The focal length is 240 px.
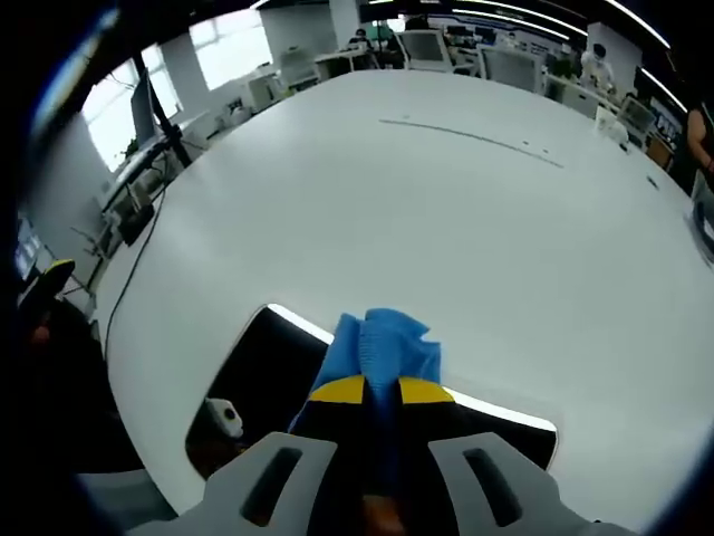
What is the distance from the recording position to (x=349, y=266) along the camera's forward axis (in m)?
0.180

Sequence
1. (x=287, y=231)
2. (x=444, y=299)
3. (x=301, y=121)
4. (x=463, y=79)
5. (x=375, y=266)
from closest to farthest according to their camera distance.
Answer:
(x=444, y=299) < (x=375, y=266) < (x=287, y=231) < (x=301, y=121) < (x=463, y=79)

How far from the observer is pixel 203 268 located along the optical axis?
204 millimetres

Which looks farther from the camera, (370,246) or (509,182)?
(509,182)

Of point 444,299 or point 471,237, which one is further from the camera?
point 471,237

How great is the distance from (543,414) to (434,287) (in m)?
0.121

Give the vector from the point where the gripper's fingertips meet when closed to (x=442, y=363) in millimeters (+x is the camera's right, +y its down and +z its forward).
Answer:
(32, 0, 5)

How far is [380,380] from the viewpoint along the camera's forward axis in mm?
102

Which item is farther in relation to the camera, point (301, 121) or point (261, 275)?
point (301, 121)

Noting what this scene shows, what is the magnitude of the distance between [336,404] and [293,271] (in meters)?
0.128

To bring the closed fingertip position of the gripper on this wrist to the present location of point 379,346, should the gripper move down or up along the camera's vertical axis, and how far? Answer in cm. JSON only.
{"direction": "up", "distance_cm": 2.0}

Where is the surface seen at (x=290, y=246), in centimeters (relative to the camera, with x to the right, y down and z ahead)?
(-7.2, -2.4, 20.0)

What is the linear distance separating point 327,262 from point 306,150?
0.221 m

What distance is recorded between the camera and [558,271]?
0.498ft

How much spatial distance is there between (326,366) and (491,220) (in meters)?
0.179

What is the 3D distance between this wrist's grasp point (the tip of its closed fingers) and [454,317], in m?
0.054

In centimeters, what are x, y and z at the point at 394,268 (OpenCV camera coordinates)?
(1.7, -0.3, 17.4)

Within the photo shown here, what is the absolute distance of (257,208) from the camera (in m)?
0.242

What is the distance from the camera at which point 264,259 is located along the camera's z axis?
197mm

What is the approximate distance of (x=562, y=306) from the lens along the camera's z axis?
0.136 meters

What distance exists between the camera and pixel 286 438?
55mm

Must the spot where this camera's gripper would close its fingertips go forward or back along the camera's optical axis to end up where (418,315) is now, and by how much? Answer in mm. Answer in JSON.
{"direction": "forward", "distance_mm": 24}

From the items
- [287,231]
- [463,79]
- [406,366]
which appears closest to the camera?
[406,366]

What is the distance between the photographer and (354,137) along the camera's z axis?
306mm

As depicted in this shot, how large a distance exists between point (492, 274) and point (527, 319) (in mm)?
44

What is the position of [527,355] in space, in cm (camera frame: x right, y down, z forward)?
(10.3, 5.5, 12.4)

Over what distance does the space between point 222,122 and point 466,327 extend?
5.178 m
